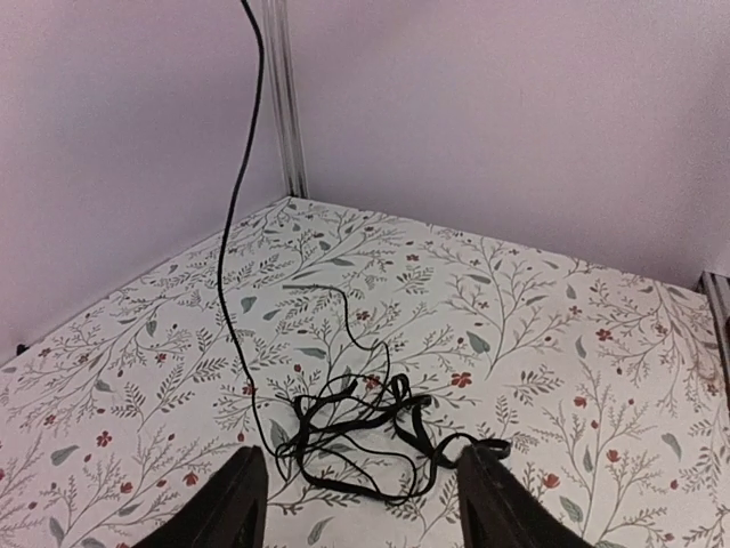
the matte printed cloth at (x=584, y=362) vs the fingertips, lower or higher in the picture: higher
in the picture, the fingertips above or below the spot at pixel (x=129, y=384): below
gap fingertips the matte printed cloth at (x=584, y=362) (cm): 29.7
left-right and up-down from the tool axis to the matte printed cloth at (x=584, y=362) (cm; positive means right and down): 20.2, 12.2
